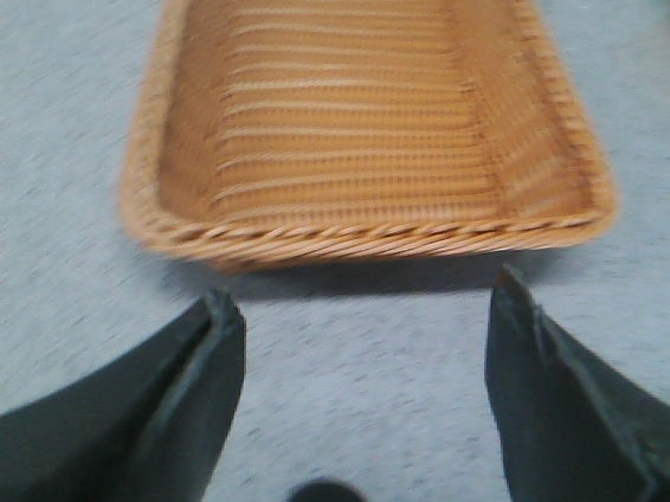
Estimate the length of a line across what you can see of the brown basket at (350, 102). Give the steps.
Actual span ≈ 24.0 cm
Opposite edges: (139, 108), (580, 108)
Span in pixels = 580 - 139 = 441 px
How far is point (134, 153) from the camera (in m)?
0.27
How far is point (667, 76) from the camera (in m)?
0.48
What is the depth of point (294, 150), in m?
0.36
